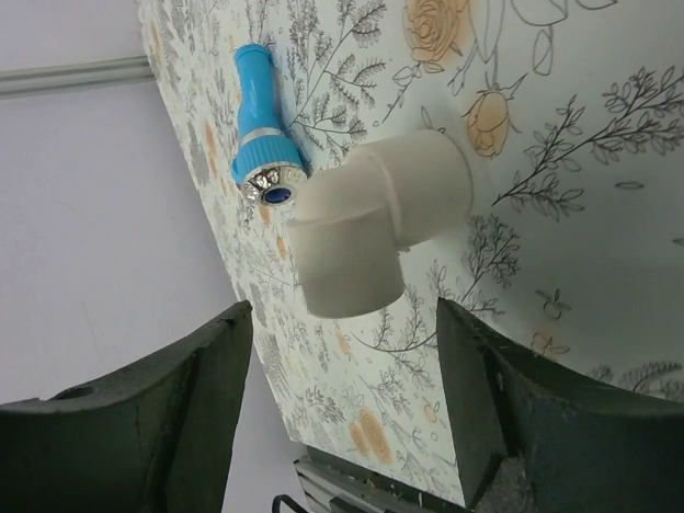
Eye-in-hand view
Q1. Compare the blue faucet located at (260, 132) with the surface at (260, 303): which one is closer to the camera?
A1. The blue faucet located at (260, 132).

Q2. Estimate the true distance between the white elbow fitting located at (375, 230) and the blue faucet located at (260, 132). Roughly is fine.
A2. 6 inches.

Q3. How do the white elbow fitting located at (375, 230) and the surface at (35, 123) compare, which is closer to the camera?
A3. The white elbow fitting located at (375, 230).

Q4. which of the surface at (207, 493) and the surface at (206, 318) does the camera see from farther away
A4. The surface at (206, 318).

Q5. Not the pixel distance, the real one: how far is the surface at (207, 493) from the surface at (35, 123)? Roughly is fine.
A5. 32 inches.

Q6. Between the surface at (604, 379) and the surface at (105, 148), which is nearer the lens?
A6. The surface at (604, 379).

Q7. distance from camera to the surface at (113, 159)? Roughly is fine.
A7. 28 inches.

